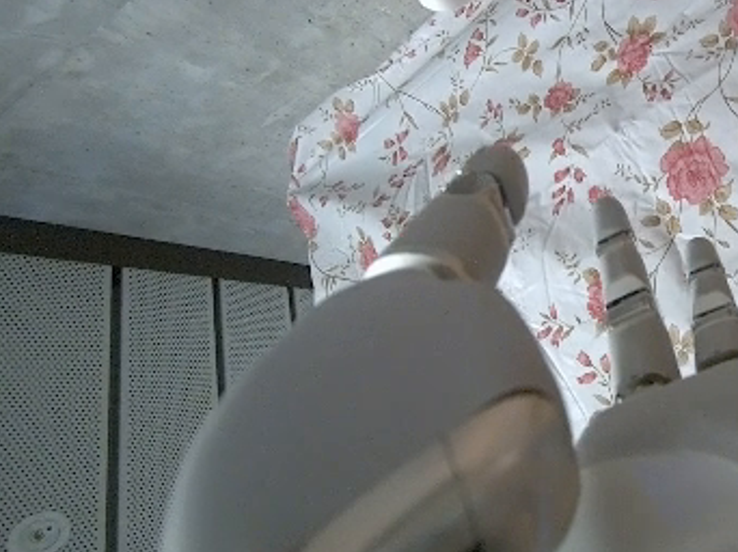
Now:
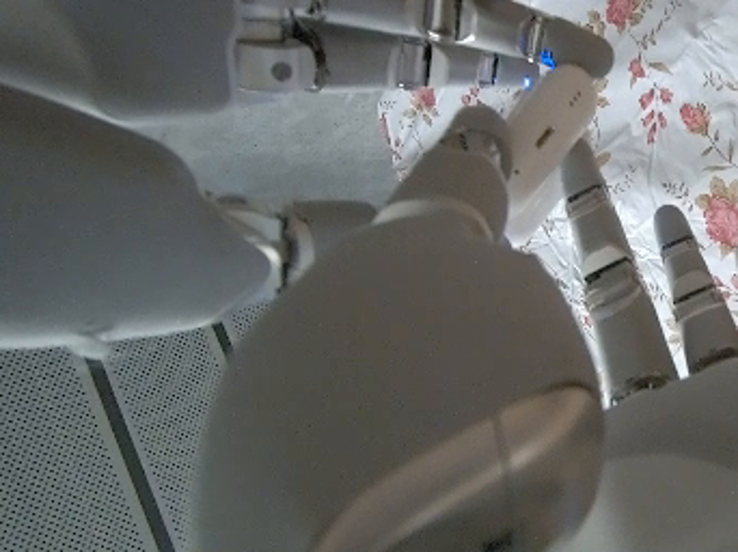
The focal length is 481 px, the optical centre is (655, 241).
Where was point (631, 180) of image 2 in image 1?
[527, 243]
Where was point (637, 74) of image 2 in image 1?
[558, 152]
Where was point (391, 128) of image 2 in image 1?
[300, 154]
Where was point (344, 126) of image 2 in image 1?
[250, 147]
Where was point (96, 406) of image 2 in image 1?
out of view
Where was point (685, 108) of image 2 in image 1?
[593, 190]
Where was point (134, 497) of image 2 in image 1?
out of view
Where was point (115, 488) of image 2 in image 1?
out of view
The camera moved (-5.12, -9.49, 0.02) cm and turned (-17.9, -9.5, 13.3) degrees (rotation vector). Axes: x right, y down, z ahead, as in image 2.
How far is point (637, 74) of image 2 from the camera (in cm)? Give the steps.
Match in image 1: (558, 152)
Lens distortion: small, but non-square pixels can throw off triangulation
Depth by eye ≈ 61.9 cm
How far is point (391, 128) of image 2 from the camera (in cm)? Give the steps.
Match in image 1: (300, 154)
Lens distortion: small, but non-square pixels can throw off triangulation
Depth by eye ≈ 94.7 cm
